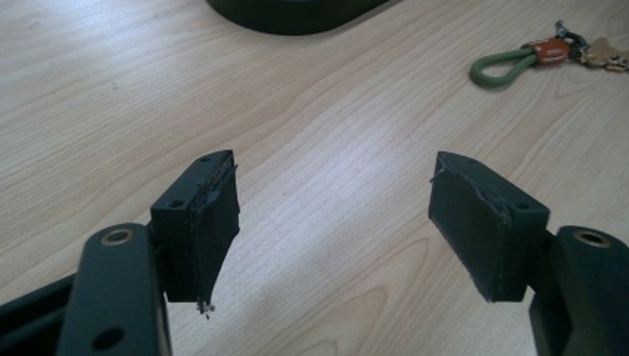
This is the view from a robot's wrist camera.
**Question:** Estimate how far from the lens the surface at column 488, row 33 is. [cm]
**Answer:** 29.1

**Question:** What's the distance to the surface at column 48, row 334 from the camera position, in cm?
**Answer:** 6.0

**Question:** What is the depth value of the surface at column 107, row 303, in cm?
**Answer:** 5.5

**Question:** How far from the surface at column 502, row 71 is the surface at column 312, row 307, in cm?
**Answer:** 24.4

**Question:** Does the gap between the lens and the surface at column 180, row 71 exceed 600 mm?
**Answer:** No.

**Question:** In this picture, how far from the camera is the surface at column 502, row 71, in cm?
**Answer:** 26.5

